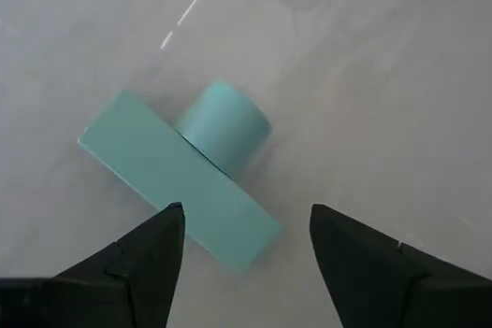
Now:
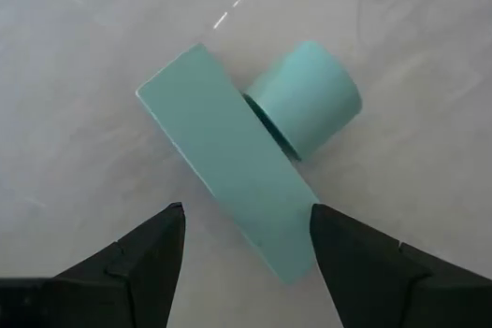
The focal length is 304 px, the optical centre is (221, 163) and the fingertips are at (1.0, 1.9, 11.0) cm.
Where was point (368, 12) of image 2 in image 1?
[299, 23]
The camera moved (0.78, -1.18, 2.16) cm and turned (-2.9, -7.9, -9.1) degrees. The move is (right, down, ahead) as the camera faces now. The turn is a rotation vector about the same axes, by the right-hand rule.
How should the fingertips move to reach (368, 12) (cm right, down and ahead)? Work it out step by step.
Same point in image 1: (299, 23)
Lens distortion: small
Corrected for the turn = (299, 23) rotated by (2.9, 7.9, 9.1) degrees = (373, 15)
Parallax in x = 373 - 368 = 5 px, too small to triangulate
Depth by eye ≈ 11.2 cm
Right of the camera = (x - centre x) × depth / focal length = (368 - 221) × 11.2 / 304 = 5.4 cm
Down from the camera = (y - centre y) × depth / focal length = (12 - 163) × 11.2 / 304 = -5.6 cm
From the fingertips = (right, down, depth) - fingertips = (5.4, -5.6, 11.2) - (1.0, 1.9, 11.0) = (4.4, -7.5, 0.2) cm
Is that point where the fingertips would close? no
